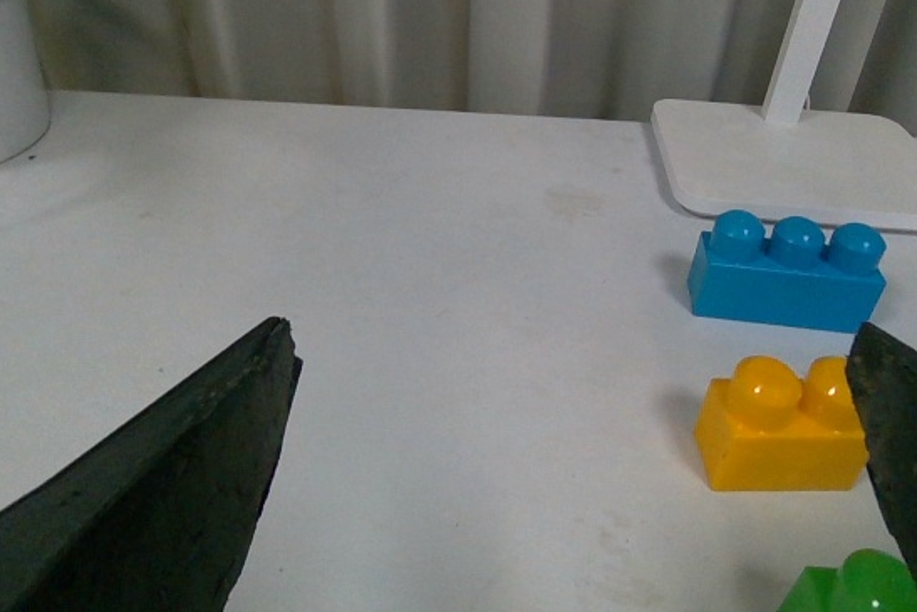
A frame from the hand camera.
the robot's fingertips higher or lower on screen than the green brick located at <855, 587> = higher
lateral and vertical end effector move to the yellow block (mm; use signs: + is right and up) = [+105, -145]
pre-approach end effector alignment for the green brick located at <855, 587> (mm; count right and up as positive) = [+100, -136]
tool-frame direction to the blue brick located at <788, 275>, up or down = down
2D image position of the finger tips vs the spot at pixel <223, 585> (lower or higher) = higher
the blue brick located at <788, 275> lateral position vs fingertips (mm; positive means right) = +147
